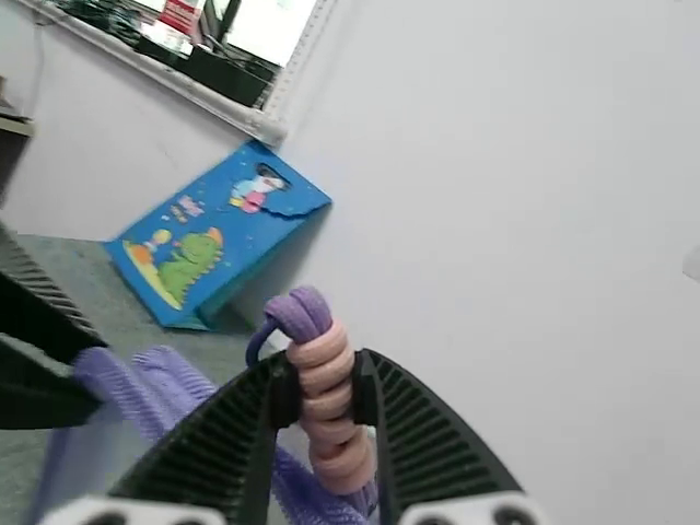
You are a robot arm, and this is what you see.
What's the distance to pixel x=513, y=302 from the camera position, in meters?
0.539 m

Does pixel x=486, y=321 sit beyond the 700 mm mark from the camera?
No

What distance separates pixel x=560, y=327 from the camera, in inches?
20.2 in

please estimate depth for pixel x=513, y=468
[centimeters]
52.6 cm

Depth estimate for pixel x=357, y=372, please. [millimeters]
118 mm

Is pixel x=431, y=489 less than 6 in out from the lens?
Yes

